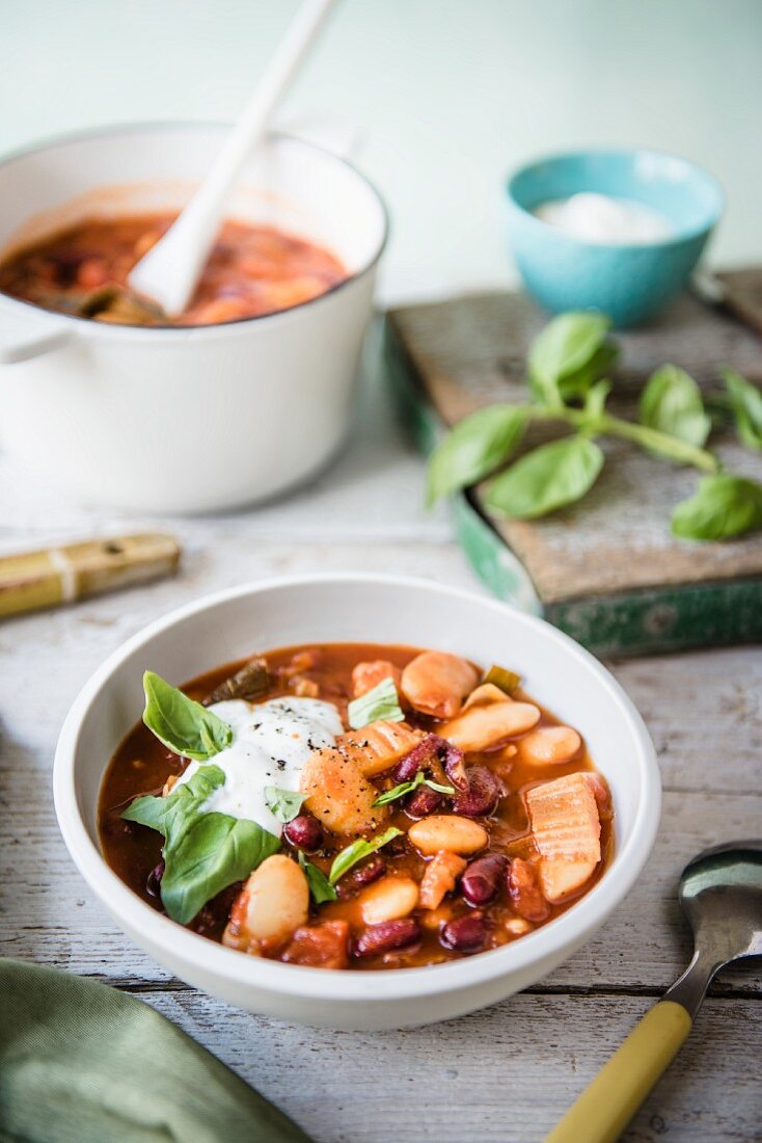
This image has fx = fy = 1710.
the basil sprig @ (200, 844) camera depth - 48.7 centimeters
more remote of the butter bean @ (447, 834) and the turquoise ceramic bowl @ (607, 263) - the turquoise ceramic bowl
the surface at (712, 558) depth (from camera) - 64.4 centimeters
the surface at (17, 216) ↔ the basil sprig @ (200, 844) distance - 35.8 centimeters
